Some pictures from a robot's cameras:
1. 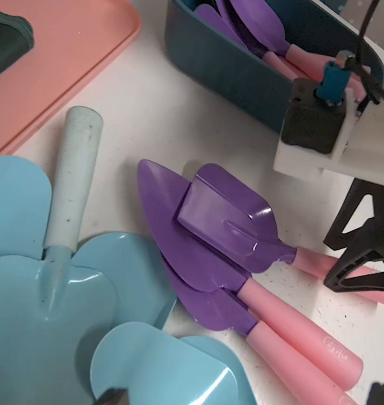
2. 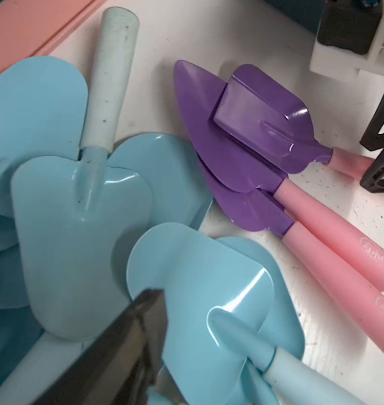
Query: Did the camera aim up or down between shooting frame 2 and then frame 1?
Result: up
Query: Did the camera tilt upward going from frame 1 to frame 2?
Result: no
